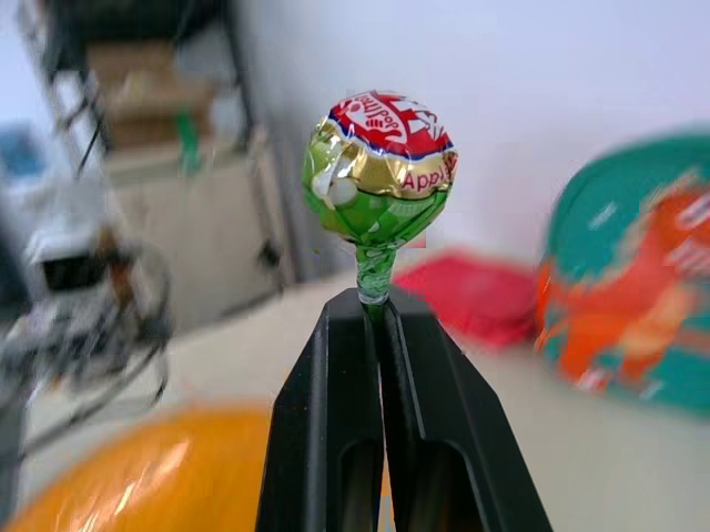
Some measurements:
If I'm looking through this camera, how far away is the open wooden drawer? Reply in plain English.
There isn't an open wooden drawer in this view.
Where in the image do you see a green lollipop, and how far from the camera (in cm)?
(377, 166), 7.2 cm
